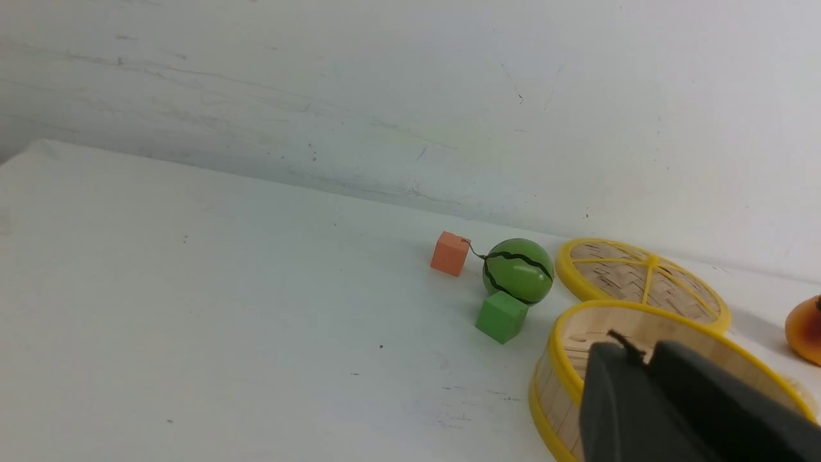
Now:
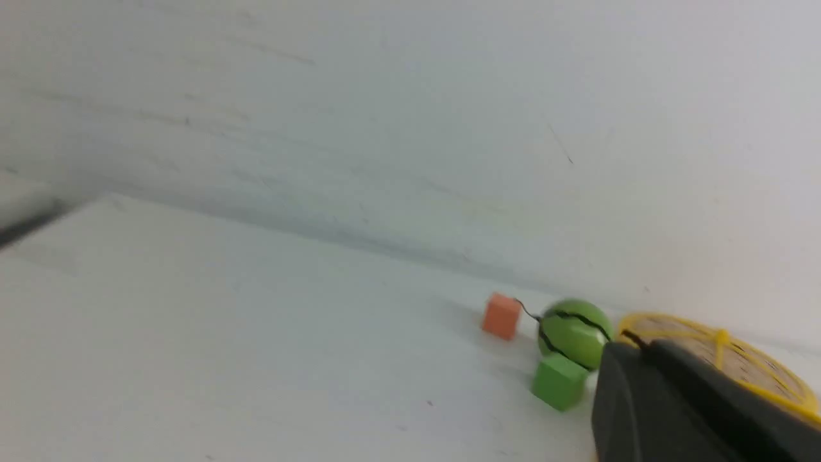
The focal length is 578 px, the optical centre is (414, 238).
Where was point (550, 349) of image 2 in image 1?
[494, 287]
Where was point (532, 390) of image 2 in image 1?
[476, 325]
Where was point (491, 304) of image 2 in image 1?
[441, 244]
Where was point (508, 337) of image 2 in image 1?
[455, 274]
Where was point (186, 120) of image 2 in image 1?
[116, 60]
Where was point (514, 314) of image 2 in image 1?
[462, 253]
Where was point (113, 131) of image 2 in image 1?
[38, 73]
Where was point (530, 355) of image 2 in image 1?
[475, 290]
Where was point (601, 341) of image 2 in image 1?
[541, 278]
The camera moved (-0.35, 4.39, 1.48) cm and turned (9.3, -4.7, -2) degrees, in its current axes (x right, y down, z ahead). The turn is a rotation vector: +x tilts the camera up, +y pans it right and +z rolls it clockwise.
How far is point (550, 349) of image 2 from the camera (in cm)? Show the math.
Match in image 1: (494, 287)
Lens distortion: small
Corrected for the turn = (494, 287) rotated by (-9.3, 4.7, 2) degrees = (543, 389)
Shift in y = 389 - 349 = 40 px
Pixels from centre = 389 - 238 = 151 px
Depth = (focal length * move down - pixels from centre * move ahead) / shift = (578 * 4.39 - 151 * 1.48) / 40 = (2537.42 - 223.48) / 40 = 2313.94 / 40 = 57.8 cm
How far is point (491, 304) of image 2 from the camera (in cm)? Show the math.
Match in image 1: (441, 244)
Lens distortion: small
Corrected for the turn = (441, 244) rotated by (-9.3, 4.7, 2) degrees = (488, 341)
Shift in y = 341 - 304 = 37 px
Pixels from centre = 341 - 238 = 103 px
Depth = (focal length * move down - pixels from centre * move ahead) / shift = (578 * 4.39 - 103 * 1.48) / 37 = (2537.42 - 152.44) / 37 = 2384.98 / 37 = 64.5 cm
